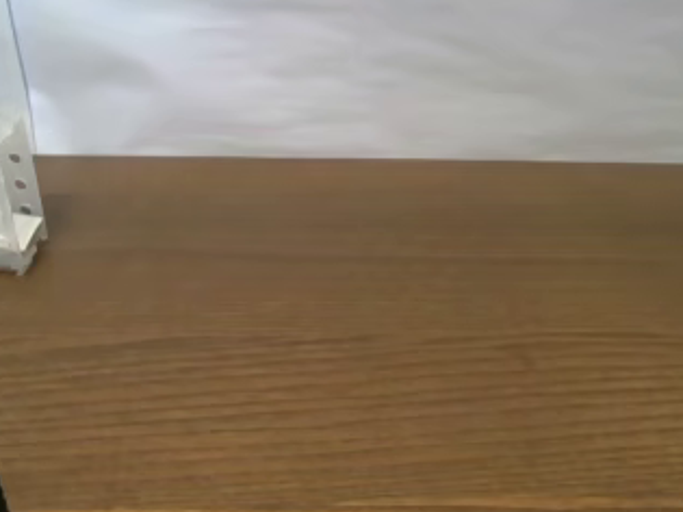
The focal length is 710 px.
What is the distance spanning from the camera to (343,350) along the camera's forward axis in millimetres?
400

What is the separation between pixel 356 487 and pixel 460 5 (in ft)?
1.344

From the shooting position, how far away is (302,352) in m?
0.397

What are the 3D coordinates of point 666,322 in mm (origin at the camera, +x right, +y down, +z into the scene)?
(204, 41, 438)

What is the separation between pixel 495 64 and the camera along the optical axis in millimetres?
601

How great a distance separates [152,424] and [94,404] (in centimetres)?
3.4

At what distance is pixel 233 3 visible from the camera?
56.3 centimetres

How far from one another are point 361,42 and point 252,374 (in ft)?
1.053

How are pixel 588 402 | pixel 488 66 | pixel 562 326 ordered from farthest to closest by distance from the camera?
1. pixel 488 66
2. pixel 562 326
3. pixel 588 402

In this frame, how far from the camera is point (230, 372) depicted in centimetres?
37.9

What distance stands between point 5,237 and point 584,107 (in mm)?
476

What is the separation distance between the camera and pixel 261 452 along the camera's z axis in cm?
33.1

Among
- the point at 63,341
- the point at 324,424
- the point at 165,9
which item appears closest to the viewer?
the point at 324,424

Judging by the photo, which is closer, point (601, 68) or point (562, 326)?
point (562, 326)

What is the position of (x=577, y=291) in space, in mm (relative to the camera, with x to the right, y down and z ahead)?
(156, 24, 463)

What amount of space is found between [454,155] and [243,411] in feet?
1.200

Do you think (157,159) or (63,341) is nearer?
(63,341)

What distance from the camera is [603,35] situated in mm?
593

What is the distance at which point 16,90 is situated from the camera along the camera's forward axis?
1.926ft

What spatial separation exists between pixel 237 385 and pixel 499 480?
141mm

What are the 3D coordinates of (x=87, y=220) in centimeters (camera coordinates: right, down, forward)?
(-18.4, -2.6, 51.8)

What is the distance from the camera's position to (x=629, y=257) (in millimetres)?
506

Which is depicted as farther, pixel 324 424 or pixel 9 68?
pixel 9 68
